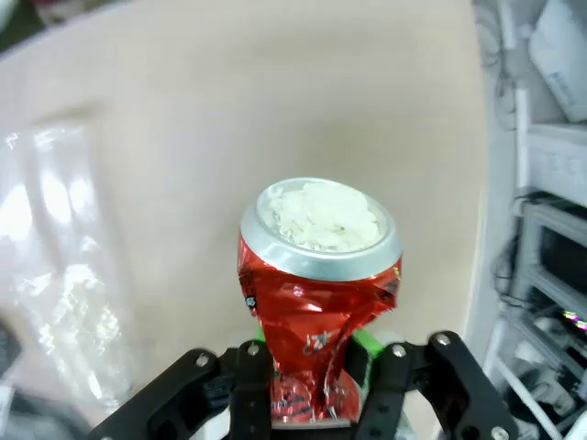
the dented red can near column 318, row 274 camera range	10.3 cm
direct distance point column 155, row 121–point column 49, row 38	11.3 cm
point column 552, row 152 vs point column 455, row 223 closest	Point column 455, row 223
point column 49, row 38 observed depth	16.5 cm
